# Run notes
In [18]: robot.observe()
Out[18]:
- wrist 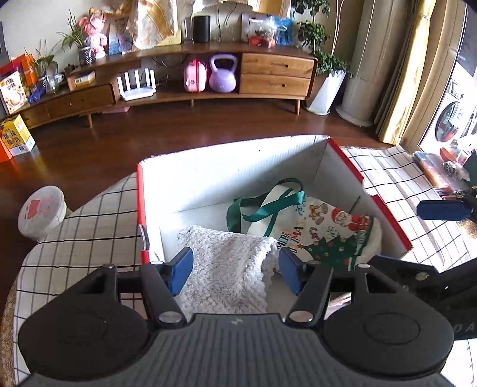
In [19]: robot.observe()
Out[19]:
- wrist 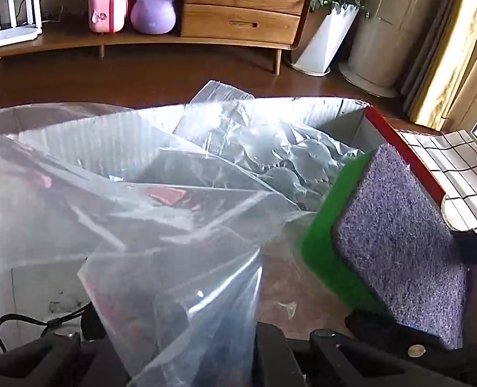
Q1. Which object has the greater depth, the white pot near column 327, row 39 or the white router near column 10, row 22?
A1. The white pot.

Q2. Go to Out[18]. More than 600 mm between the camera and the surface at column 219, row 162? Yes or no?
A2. No.

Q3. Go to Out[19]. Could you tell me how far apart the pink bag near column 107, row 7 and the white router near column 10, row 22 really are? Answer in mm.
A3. Around 461 mm.

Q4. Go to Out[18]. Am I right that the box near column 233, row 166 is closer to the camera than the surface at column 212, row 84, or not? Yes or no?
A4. Yes.

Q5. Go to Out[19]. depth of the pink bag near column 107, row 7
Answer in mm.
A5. Around 1121 mm.

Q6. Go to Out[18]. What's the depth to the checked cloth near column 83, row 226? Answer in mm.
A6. Around 303 mm.

